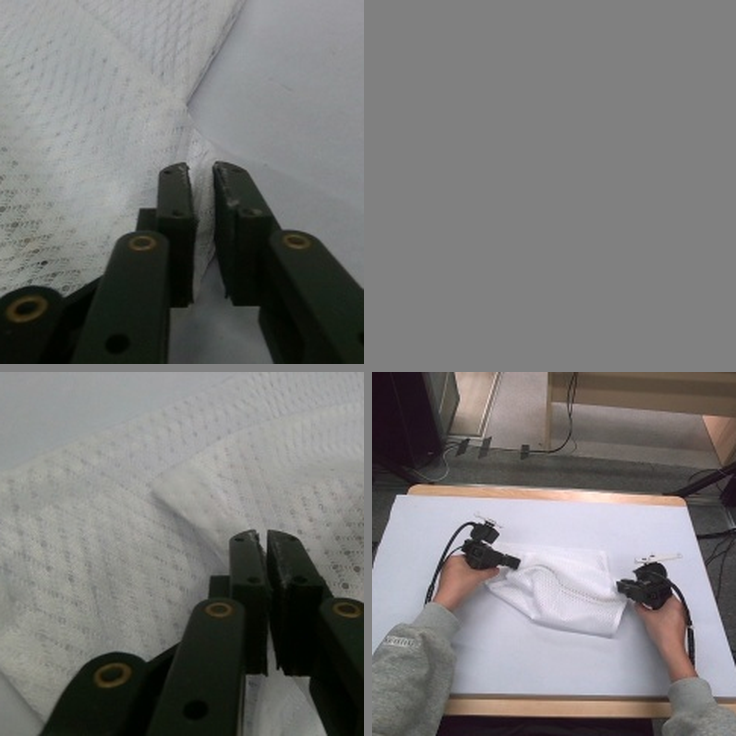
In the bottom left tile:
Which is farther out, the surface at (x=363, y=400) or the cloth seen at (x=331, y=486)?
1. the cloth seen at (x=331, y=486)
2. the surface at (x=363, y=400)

2

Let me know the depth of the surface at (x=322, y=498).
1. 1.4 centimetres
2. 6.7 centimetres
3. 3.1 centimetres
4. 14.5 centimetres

4

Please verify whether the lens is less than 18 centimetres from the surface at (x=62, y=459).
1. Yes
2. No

1

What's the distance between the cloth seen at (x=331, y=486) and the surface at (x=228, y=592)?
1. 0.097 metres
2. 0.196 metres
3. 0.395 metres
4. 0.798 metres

1

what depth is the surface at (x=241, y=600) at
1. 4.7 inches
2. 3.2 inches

2

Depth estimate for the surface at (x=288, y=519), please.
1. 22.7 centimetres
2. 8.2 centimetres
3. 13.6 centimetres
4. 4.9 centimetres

3

